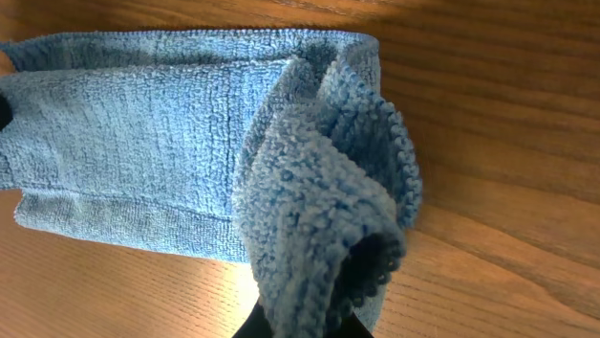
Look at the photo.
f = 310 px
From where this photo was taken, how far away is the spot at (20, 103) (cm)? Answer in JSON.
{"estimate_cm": 16.7}

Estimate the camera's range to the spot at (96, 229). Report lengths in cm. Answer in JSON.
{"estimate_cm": 18.2}

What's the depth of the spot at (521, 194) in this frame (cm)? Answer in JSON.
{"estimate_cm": 13.0}

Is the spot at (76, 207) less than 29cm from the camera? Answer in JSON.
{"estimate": true}

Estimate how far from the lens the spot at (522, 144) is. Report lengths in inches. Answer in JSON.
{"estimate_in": 4.9}

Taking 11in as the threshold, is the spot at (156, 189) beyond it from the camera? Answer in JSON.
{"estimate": false}

